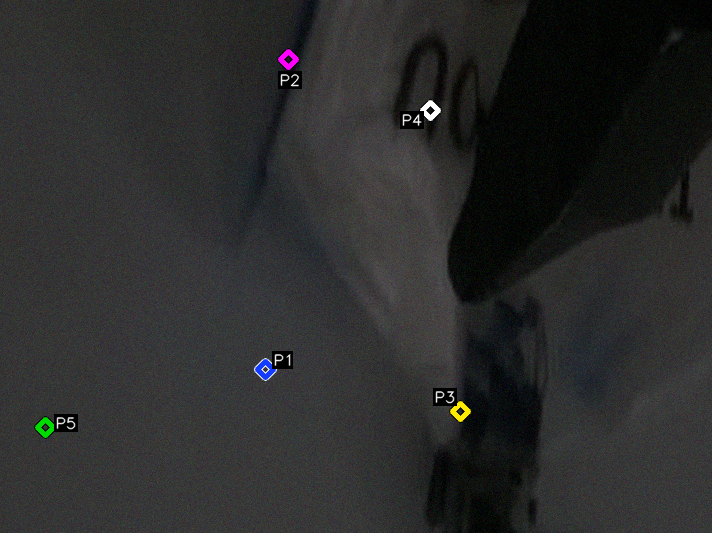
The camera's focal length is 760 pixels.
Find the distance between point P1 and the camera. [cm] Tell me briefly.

The camera depth at point P1 is 36.1cm.

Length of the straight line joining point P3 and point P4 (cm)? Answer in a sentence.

Point P3 and point P4 sit about 11.5cm from each other.

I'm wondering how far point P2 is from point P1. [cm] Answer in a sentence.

The distance of point P1 from point P2 is about 11.4cm.

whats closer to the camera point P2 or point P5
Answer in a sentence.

Of point P2 and point P5, the camera is closer to point P5.

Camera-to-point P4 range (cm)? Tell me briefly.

From the lens, point P4 is about 30.8cm away.

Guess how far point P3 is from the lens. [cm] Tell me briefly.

Point P3 is at a depth of 36.7cm.

